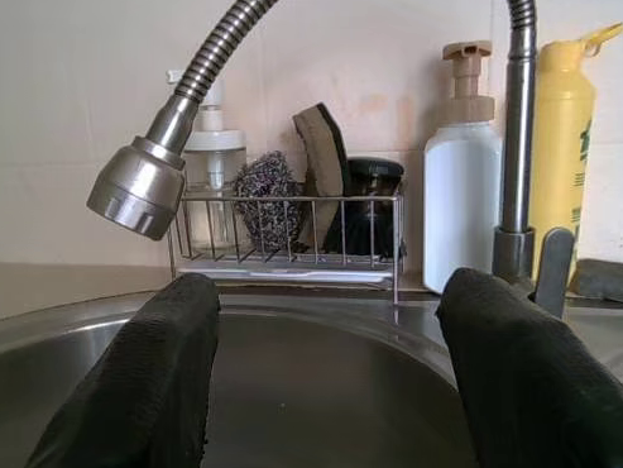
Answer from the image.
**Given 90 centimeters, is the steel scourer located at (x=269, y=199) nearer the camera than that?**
Yes

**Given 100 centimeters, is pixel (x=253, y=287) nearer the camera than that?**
Yes

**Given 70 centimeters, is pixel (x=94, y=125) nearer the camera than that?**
Yes

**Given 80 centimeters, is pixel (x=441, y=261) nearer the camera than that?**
Yes

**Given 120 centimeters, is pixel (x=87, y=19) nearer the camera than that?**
Yes

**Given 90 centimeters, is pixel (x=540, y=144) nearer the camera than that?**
Yes

